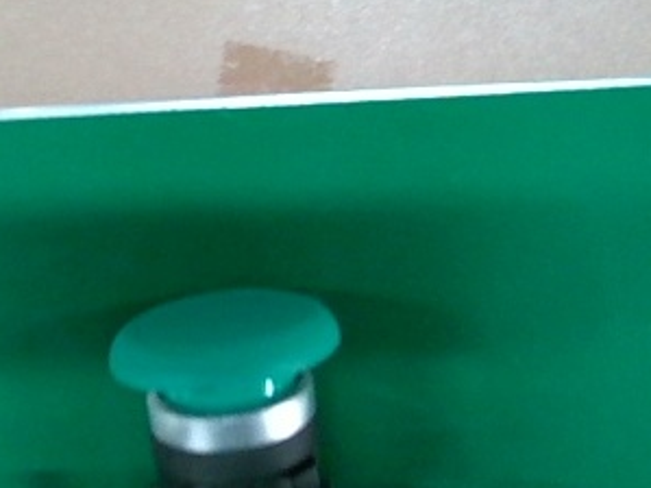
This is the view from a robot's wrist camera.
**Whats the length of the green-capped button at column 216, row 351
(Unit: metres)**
Looks like 0.041 m.

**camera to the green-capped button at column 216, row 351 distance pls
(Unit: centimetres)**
I'd say 14.5 cm.

